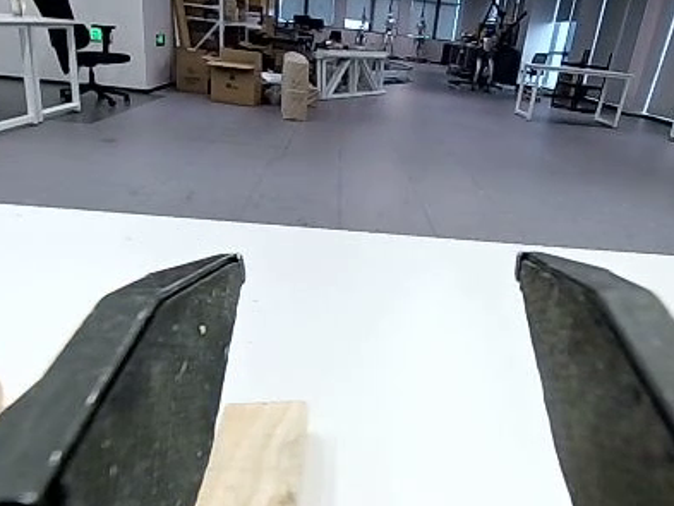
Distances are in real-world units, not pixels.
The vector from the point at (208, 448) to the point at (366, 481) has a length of 15.3 cm.
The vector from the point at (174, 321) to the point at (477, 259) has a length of 38.7 cm.
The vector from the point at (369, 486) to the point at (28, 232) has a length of 34.0 cm.
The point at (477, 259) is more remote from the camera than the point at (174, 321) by 36.0 cm.
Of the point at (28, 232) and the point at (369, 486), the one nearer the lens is the point at (369, 486).
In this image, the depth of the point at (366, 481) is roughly 22.3 cm.
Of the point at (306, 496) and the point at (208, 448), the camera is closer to the point at (208, 448).
